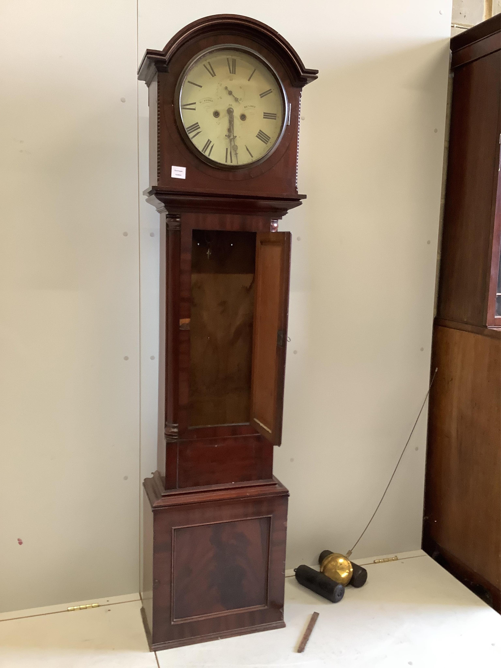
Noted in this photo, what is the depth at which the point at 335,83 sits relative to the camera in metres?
2.13

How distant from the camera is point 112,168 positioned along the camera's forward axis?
1.93 metres

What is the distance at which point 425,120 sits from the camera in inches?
89.3

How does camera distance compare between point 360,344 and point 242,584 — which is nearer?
point 242,584

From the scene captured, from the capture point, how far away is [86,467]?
2027mm

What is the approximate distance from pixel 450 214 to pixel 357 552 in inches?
56.1

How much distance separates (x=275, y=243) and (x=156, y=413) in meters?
0.76

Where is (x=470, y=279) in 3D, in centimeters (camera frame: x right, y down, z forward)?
(84, -21, 224)

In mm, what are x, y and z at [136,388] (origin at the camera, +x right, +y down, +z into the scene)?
(-396, 189, 2045)

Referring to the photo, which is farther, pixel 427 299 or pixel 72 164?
pixel 427 299

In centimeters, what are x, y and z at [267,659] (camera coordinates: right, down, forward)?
(5, 101, 183)

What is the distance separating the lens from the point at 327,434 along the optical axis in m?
2.31

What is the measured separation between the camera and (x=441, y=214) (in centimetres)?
239

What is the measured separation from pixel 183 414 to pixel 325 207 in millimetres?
945

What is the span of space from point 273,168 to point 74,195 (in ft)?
2.17

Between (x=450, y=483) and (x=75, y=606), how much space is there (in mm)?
1494

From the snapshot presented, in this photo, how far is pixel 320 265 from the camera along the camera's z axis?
7.25 feet

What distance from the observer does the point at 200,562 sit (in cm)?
188

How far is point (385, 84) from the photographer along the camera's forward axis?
2195mm

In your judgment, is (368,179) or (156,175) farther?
(368,179)

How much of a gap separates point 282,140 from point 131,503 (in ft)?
4.34
